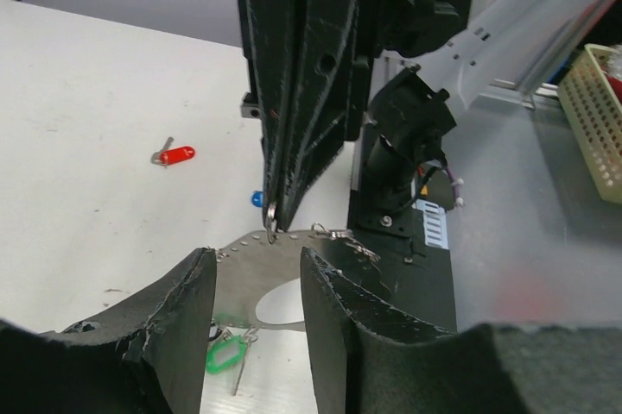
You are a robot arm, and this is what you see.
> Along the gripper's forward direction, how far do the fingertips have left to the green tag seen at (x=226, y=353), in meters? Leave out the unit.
0.043
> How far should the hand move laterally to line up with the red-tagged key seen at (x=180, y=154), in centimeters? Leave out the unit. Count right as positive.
-10.5
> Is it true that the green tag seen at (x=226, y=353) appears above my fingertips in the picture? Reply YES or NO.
NO
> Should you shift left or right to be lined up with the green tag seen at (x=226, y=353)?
left
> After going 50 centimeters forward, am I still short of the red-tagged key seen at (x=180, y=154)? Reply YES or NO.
NO
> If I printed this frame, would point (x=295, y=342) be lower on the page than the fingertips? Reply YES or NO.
YES
